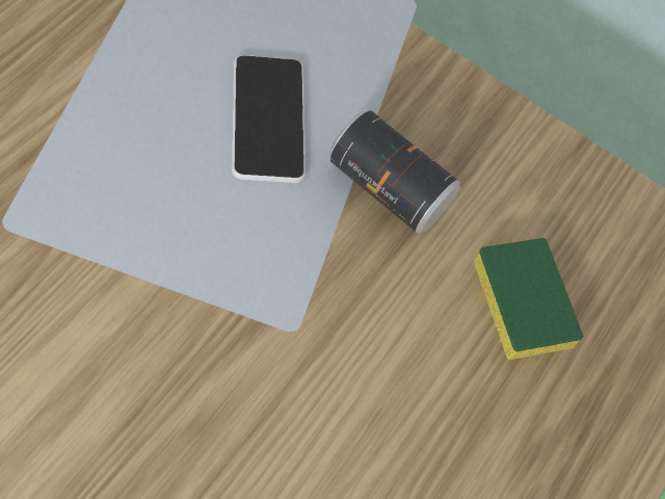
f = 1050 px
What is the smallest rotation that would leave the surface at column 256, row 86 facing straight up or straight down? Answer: 0°.
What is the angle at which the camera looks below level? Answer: 60°.
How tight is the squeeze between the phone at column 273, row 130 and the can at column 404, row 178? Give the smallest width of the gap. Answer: 2.6 cm.
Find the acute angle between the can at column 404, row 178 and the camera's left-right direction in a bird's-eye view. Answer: 41°.
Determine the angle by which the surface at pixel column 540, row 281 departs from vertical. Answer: 90°.
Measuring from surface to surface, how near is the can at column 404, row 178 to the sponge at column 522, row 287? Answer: 5.4 cm.
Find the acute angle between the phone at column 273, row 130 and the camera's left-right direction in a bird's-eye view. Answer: 88°.
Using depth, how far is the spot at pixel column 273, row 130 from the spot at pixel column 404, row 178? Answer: 15.5 cm.
